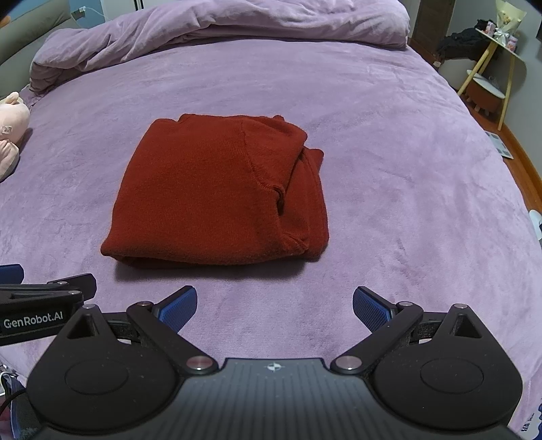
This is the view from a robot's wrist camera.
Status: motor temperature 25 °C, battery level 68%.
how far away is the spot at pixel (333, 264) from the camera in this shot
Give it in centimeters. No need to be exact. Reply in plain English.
Approximately 26 centimetres.

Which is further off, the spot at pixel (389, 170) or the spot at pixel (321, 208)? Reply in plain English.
The spot at pixel (389, 170), by depth.

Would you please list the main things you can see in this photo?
A bed, folded red fabric, bunched purple bedding, a plush toy and a black gripper.

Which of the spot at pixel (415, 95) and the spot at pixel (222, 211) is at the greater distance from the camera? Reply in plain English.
The spot at pixel (415, 95), by depth.

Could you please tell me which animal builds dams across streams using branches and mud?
Beavers build dams across streams using branches and mud.

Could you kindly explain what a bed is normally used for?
A bed is normally used for sleeping or resting.

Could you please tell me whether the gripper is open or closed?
It is open.

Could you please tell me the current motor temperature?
The motor temperature is 25 °C.

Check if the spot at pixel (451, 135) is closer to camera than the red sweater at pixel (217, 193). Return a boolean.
False

